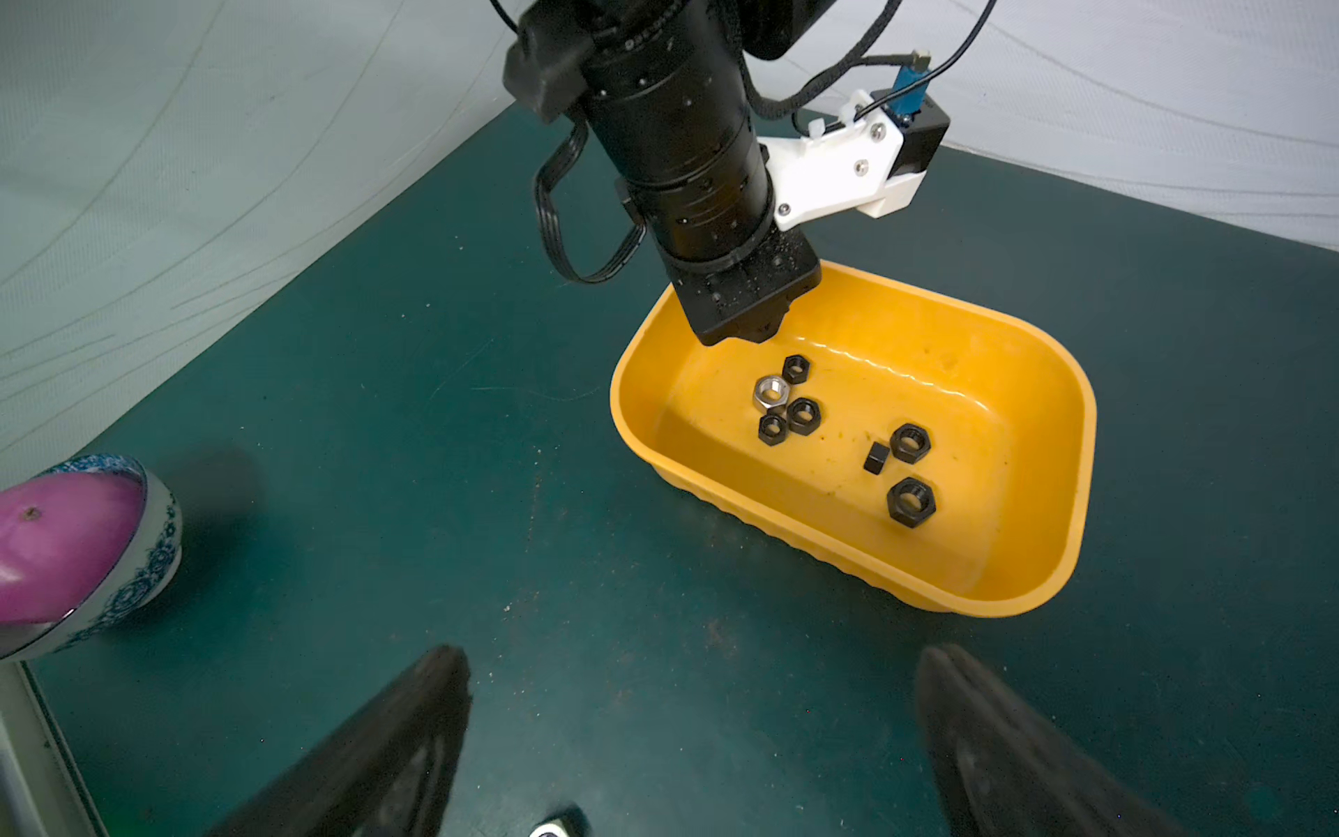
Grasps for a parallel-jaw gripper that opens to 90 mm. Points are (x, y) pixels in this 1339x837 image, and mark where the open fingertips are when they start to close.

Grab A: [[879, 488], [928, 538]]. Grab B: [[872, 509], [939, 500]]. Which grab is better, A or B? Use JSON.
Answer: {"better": "A", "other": "blocked"}

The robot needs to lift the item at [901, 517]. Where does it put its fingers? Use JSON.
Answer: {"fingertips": [[902, 545], [912, 471]]}

